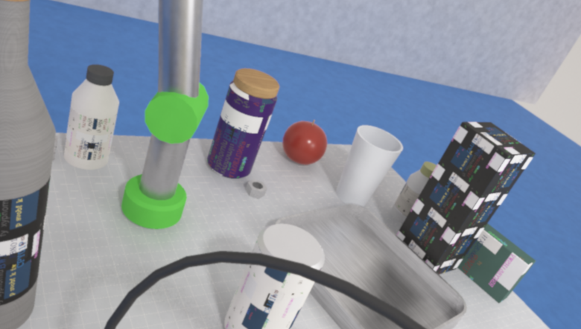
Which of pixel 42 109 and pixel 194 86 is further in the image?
pixel 194 86

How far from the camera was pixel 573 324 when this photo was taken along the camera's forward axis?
7.047 feet

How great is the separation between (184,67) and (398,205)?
435mm

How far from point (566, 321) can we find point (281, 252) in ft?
7.102

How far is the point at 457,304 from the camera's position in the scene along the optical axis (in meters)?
0.655

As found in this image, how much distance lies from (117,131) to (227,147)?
64.26 inches

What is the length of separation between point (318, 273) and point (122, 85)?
98.35 inches

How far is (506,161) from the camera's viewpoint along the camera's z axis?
61.1 cm

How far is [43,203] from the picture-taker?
1.282 feet

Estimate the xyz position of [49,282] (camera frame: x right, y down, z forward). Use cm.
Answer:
(-23.3, 11.4, 49.0)

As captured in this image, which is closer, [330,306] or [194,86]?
[194,86]

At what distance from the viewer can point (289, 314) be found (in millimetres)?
473

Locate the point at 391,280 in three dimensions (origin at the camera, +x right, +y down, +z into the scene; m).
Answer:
(0.134, 0.154, 0.668)

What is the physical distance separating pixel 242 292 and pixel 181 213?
17.7cm

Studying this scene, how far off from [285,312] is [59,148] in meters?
0.394

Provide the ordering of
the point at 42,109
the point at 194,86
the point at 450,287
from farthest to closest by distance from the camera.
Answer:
the point at 450,287, the point at 194,86, the point at 42,109

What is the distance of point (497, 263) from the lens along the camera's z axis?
2.317ft

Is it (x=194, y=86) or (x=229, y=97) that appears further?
(x=229, y=97)

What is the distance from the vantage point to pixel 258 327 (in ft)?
1.563

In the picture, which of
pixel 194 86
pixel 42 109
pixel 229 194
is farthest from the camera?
pixel 229 194

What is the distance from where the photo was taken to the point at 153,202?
586 millimetres

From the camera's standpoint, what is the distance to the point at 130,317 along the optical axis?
0.488m

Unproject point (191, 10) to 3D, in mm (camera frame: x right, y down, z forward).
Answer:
(-94, -148, 486)
